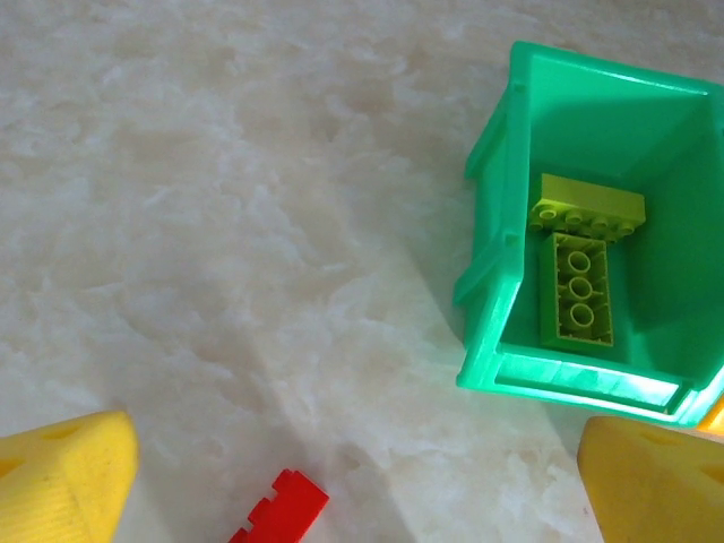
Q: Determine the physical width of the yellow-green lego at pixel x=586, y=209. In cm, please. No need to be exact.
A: My estimate is 3 cm.
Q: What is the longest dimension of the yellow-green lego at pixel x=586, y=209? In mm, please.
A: I make the yellow-green lego at pixel x=586, y=209 about 63 mm.
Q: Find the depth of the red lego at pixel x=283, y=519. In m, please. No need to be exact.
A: Its depth is about 0.19 m.
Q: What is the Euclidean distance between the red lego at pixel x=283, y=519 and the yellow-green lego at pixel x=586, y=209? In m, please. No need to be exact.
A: Straight line: 0.23 m.
